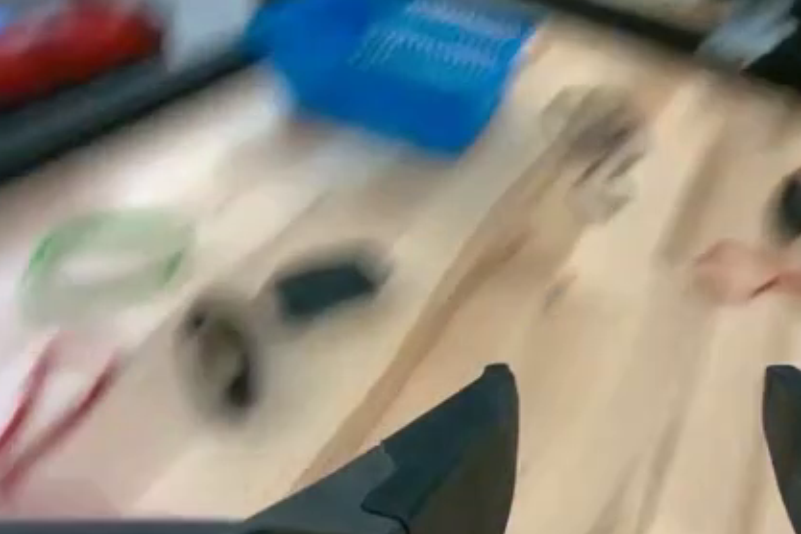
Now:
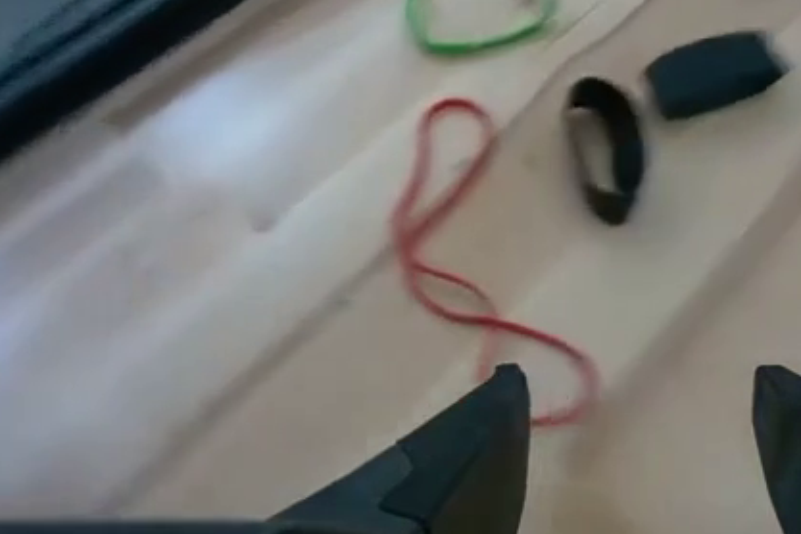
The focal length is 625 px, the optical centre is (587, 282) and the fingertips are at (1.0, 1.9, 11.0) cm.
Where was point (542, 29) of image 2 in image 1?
[171, 274]
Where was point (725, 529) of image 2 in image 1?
out of view
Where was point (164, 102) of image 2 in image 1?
out of view
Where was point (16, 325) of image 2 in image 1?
out of view
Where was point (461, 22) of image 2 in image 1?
[87, 277]
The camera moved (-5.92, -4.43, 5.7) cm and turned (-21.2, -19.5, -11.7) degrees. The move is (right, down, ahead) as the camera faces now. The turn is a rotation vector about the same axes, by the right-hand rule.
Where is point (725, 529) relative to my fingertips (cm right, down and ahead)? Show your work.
In image 1: out of view, so can't triangulate
Depth by eye ~ 18.9 cm
Right of the camera = (x - centre x) * depth / focal length = (725 - 587) * 18.9 / 625 = 4.2 cm
Down from the camera = (y - centre y) * depth / focal length = (529 - 282) * 18.9 / 625 = 7.5 cm
From the fingertips = (right, down, depth) - fingertips = (4.2, 7.5, 18.9) - (1.0, 1.9, 11.0) = (3.2, 5.6, 7.9) cm
Between the fingers? no
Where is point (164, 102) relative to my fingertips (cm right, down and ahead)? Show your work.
In image 1: out of view, so can't triangulate
Depth by eye ~ 24.5 cm
Right of the camera ~ -16.8 cm
Down from the camera ~ -7.1 cm
From the fingertips = (right, down, depth) - fingertips = (-16.8, -7.1, 24.5) - (1.0, 1.9, 11.0) = (-17.8, -9.0, 13.5) cm
Between the fingers? no
